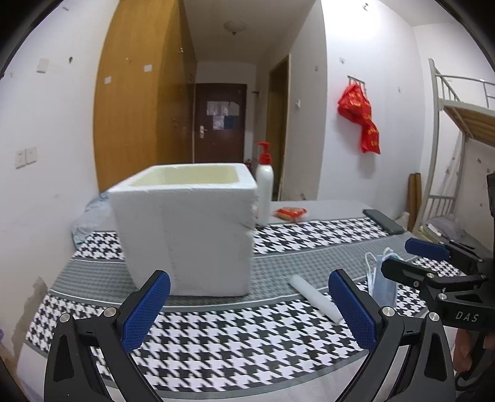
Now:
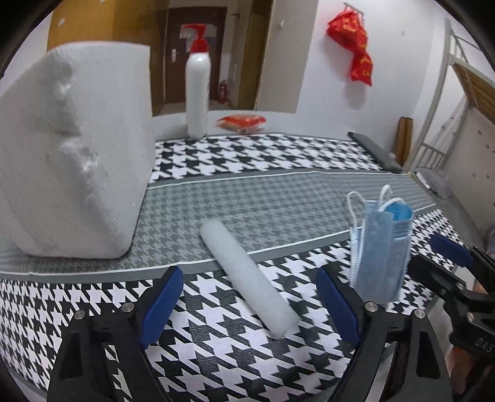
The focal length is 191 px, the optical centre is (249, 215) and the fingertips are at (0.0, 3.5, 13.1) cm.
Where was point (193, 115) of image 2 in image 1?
[262, 210]
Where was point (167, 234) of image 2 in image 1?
[269, 283]
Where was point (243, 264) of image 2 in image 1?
[315, 293]
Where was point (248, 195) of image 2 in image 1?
[308, 262]
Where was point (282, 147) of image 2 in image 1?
[320, 231]
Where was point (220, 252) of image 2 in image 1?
[303, 290]
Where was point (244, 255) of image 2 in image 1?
[315, 290]
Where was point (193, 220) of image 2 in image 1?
[281, 276]
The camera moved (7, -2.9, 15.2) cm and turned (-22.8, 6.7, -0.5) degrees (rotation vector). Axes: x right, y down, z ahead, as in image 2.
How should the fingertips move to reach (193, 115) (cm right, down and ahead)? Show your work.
In image 1: (262, 210)
Lens distortion: too large to triangulate
Estimated depth ≈ 26.2 cm
Right of the camera ≈ -8.7 cm
Down from the camera ≈ -15.8 cm
Offset = (right, down, depth) - fingertips = (-8.7, -15.8, 26.2) - (0.0, 3.5, 13.1) = (-8.7, -19.3, 13.1) cm
Is that point where the fingertips would close? no
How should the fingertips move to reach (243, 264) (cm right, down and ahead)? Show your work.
In image 1: (315, 293)
Lens distortion: too large to triangulate
Estimated depth ≈ 13.9 cm
Right of the camera = (x - centre x) × depth / focal length = (243 - 249) × 13.9 / 191 = -0.4 cm
Down from the camera = (y - centre y) × depth / focal length = (264 - 215) × 13.9 / 191 = 3.6 cm
Offset = (right, down, depth) - fingertips = (-0.4, 3.6, 13.9) - (0.0, 3.5, 13.1) = (-0.4, 0.1, 0.8) cm
Is that point where the fingertips would close? maybe
